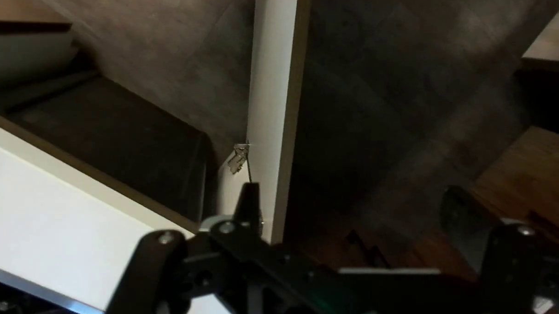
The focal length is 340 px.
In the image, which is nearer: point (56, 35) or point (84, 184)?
point (84, 184)

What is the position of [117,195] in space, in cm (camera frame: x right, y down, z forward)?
(-21.4, 5.1, 45.0)

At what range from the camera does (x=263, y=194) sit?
67.1 centimetres

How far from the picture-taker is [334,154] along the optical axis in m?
1.384

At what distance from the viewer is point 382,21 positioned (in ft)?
3.976

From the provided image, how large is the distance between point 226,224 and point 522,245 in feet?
0.306

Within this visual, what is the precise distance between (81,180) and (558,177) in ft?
4.576

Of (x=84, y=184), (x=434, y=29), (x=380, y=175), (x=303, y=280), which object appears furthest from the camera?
(x=380, y=175)

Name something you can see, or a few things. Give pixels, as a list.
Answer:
- door [274, 108]

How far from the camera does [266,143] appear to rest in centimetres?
67.5

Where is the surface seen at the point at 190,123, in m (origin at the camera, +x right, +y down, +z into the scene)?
(-0.337, -0.127, 1.290)

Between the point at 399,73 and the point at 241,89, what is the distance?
0.604 m

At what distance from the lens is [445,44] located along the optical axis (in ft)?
4.142

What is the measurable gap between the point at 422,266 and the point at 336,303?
155.5cm

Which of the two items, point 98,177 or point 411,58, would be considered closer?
point 98,177

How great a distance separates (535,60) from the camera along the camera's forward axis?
1224mm

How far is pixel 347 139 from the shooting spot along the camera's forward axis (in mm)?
1365

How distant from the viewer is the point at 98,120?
2.939 feet
